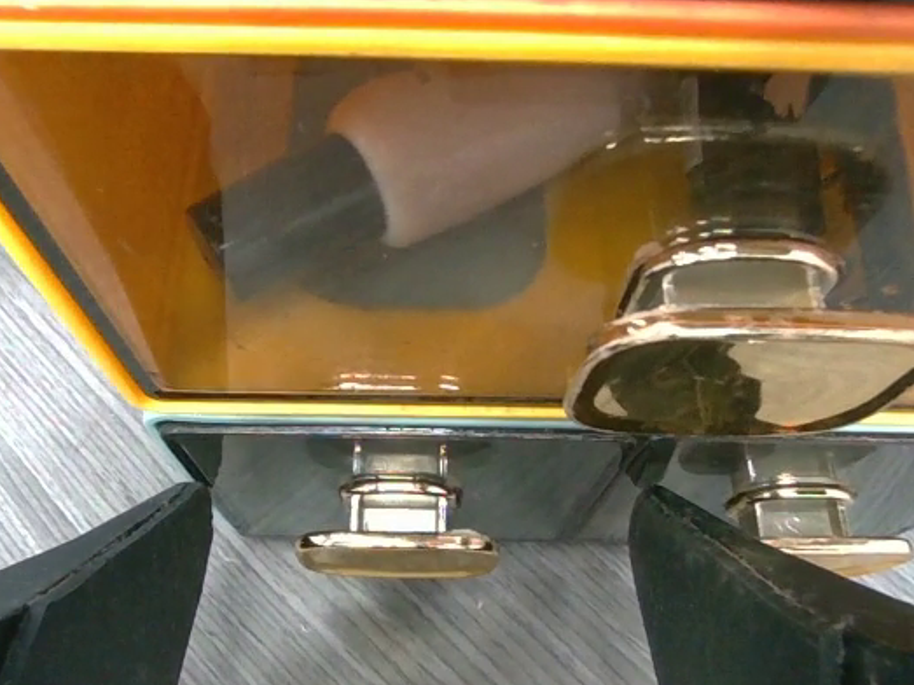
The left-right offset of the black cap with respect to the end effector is 1.1 cm left.
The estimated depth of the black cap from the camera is 7.8 cm.
